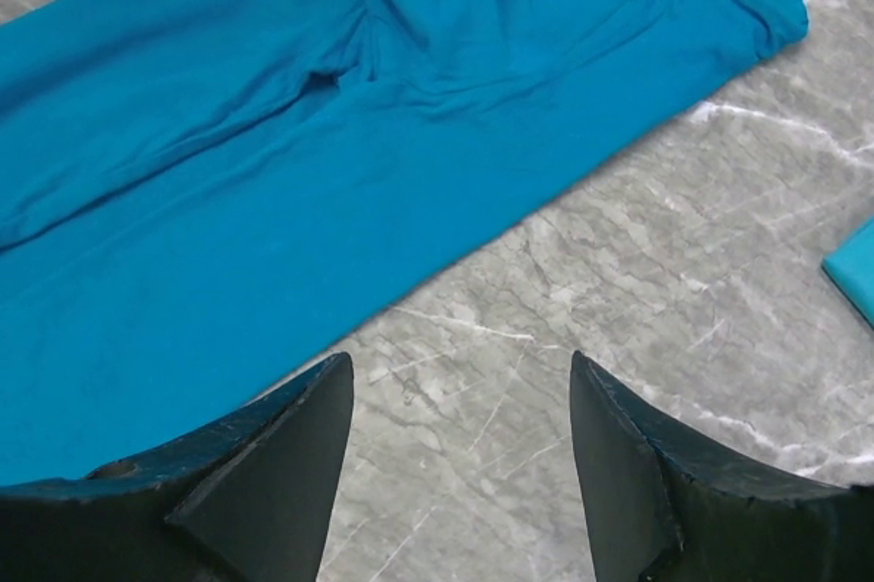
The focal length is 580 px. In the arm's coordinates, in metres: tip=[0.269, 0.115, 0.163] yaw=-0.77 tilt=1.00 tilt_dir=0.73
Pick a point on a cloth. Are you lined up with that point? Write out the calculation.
Cloth: pixel (255, 141)
Where the gripper would land, going straight down: (438, 369)
Offset right in the image ≈ -0.097 m
Offset up in the image ≈ 0.119 m
Image right, in the arm's axes = (cos(yaw), sin(yaw)) = (cos(-0.77), sin(-0.77)) = (0.718, -0.696)
Image up, in the arm's axes = (-sin(yaw), cos(yaw)) = (0.696, 0.718)
Move = offset right × image right + offset up × image up = -0.097 × (0.718, -0.696) + 0.119 × (0.696, 0.718) = (0.013, 0.153) m
Goal = tip + move = (0.269, 0.115) + (0.013, 0.153) = (0.282, 0.268) m
Distance to move = √(0.013² + 0.153²) = 0.154 m
Lined up (within 0.02 m)? 0.154 ≥ 0.02, so no
